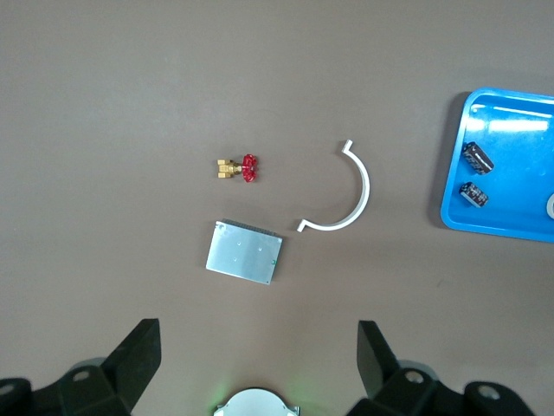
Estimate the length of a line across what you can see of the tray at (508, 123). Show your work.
Real size ≈ 26.3 cm
Edge pixels: (496, 234), (515, 92)
Apparent size = √((515 - 496)² + (234 - 92)²) = 143 px
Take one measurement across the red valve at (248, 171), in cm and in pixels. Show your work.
Real size ≈ 5.1 cm
Edge pixels: (248, 182), (250, 154)
Apparent size = √((250 - 248)² + (182 - 154)²) = 28 px
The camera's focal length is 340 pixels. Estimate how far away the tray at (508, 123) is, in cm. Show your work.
Distance from the camera = focal length · real size / apparent size = 340 · 26.3 / 143 = 62.5 cm
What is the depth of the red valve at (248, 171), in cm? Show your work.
Distance from the camera = focal length · real size / apparent size = 340 · 5.1 / 28 = 61.9 cm
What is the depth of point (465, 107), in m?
0.605
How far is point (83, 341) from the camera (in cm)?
72.5
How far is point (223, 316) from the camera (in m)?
0.713
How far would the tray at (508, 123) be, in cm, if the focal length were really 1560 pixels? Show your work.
Distance from the camera = focal length · real size / apparent size = 1560 · 26.3 / 143 = 286.9 cm
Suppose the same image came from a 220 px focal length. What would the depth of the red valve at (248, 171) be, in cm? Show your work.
Distance from the camera = focal length · real size / apparent size = 220 · 5.1 / 28 = 40.1 cm
